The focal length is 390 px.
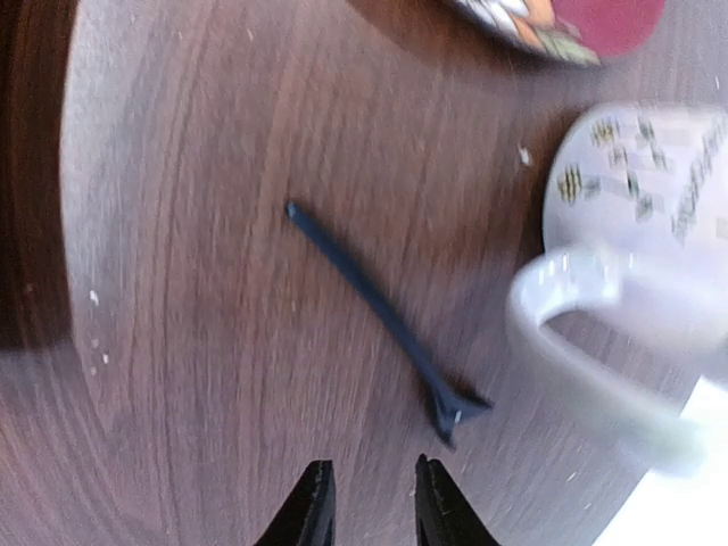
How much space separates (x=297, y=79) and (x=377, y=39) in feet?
0.088

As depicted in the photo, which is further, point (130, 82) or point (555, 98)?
point (555, 98)

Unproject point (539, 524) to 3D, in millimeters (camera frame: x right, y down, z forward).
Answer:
(133, 199, 236)

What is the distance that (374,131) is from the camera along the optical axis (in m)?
0.109

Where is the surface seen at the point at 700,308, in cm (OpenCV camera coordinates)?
(8.0, 0.9, 6.9)

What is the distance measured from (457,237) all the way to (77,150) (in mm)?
123

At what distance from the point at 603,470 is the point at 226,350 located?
294 mm

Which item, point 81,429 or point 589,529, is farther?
point 589,529

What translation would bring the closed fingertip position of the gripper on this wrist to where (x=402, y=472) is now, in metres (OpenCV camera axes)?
(0.013, 0.038, 0.068)

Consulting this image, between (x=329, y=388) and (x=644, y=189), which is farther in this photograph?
(x=329, y=388)

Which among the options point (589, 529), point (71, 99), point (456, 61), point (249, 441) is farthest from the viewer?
point (589, 529)

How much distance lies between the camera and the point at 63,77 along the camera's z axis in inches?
2.97

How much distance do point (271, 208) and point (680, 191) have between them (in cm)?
11.3

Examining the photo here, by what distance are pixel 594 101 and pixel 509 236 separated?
0.228 feet

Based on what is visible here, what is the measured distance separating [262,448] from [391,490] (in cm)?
7.0

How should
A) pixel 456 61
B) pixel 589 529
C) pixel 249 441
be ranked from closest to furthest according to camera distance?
1. pixel 456 61
2. pixel 249 441
3. pixel 589 529

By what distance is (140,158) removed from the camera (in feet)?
0.300

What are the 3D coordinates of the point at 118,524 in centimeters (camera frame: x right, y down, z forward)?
(-11.8, 11.9, 12.7)

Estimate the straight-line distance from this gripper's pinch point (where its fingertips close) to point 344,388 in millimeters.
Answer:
46

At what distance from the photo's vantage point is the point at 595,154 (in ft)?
0.352

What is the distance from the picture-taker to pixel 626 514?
1.040 ft

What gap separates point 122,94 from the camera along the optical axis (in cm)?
8.4

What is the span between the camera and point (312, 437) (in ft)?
0.454

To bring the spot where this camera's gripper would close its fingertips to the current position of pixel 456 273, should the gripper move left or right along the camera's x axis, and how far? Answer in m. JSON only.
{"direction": "right", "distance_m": 0.029}

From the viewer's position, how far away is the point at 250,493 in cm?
14.0

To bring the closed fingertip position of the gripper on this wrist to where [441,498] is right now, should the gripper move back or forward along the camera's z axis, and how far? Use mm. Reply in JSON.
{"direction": "back", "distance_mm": 23}

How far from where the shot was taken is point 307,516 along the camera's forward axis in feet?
0.213
